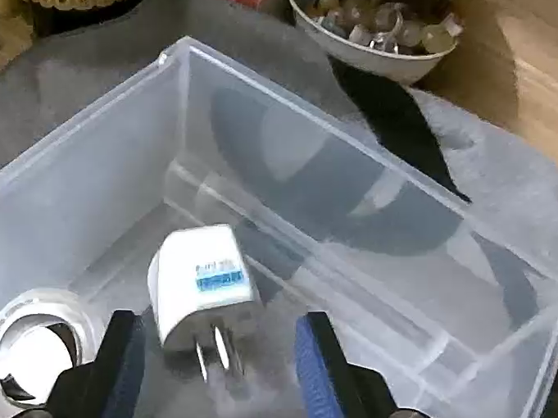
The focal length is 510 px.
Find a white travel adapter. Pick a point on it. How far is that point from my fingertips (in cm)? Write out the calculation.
Where the fingertips would meet: at (219, 344), depth ≈ 12.9 cm
White travel adapter: at (199, 284), depth ≈ 16.1 cm
Forward = object depth − fingertip depth = 16.1 − 12.9 = 3.2 cm
Right of the fingertips ≈ -0.6 cm
Down from the fingertips ≈ -1.1 cm
Distance = √(forward² + right² + down²) = √(3.2² + (-0.6)² + (-1.1)²) = 3.4 cm
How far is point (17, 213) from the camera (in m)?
0.15
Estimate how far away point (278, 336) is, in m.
0.19
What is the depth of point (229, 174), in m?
0.21
